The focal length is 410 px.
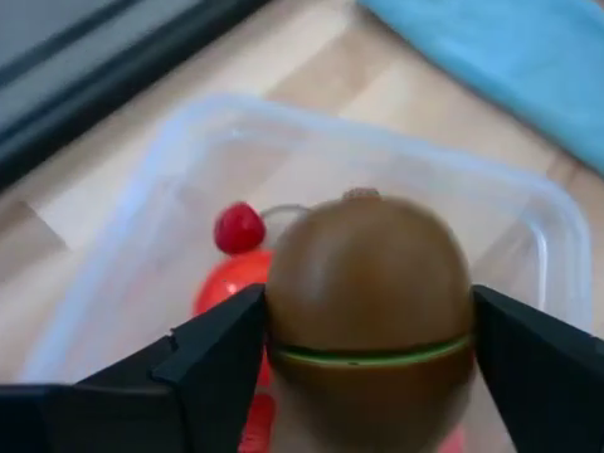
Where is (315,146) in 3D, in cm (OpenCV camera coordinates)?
(0.9, -5.0, 25.6)

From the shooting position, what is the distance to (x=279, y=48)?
289mm

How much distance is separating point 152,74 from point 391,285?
23.5 centimetres

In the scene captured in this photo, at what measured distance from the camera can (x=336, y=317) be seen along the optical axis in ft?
0.299

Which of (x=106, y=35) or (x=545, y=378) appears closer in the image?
(x=545, y=378)

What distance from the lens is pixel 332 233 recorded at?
95 millimetres

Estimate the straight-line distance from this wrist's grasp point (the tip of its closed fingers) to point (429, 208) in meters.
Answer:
0.146

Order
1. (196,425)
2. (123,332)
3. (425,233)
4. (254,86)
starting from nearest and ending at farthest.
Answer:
(196,425) → (425,233) → (123,332) → (254,86)

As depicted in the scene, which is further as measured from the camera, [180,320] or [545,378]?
[180,320]

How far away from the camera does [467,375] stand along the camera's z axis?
9.5 centimetres

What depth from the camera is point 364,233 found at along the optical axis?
0.094 m

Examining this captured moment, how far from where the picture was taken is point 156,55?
26.4cm

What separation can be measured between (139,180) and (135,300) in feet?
0.235

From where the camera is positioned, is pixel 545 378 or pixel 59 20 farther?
pixel 59 20

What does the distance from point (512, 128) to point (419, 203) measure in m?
0.086

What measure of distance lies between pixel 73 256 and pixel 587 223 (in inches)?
11.56

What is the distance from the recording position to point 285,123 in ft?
0.864

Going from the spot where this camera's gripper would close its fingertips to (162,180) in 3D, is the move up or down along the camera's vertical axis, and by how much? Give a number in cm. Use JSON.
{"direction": "up", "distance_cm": 4.7}

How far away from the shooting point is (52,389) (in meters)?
0.037

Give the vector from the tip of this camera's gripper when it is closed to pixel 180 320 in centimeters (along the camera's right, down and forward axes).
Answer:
(-7.9, 2.7, 10.2)

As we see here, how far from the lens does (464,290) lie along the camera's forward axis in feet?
0.315

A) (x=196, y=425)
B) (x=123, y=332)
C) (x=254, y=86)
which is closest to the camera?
(x=196, y=425)

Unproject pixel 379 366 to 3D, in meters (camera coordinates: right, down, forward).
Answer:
(0.017, 0.031, 0.088)

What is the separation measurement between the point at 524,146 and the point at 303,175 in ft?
0.471

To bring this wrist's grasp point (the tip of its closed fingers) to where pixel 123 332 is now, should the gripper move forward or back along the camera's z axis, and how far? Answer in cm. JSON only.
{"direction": "forward", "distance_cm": 9.9}

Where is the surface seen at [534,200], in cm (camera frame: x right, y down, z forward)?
(14.3, -1.6, 24.0)

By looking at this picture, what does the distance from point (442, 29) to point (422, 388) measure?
10.20 inches
